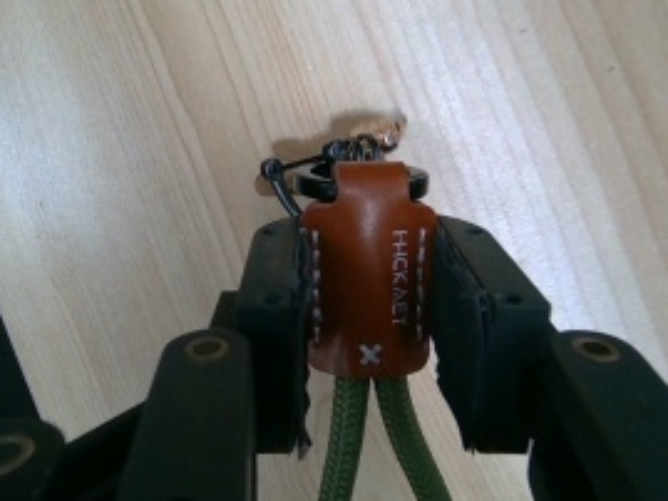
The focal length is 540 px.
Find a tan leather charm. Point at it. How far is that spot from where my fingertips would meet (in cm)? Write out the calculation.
Where the fingertips would meet: pixel (364, 261), depth ≈ 11.2 cm
Tan leather charm: pixel (368, 231), depth ≈ 8.3 cm
Forward = object depth - fingertip depth = 8.3 - 11.2 = -2.9 cm
Right of the fingertips ≈ -0.2 cm
Down from the fingertips ≈ -0.6 cm
Straight-line distance = √(forward² + right² + down²) = √((-2.9)² + (-0.2)² + (-0.6)²) = 3.0 cm
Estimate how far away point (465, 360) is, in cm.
7.4
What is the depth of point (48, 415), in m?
0.192
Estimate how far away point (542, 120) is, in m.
0.179
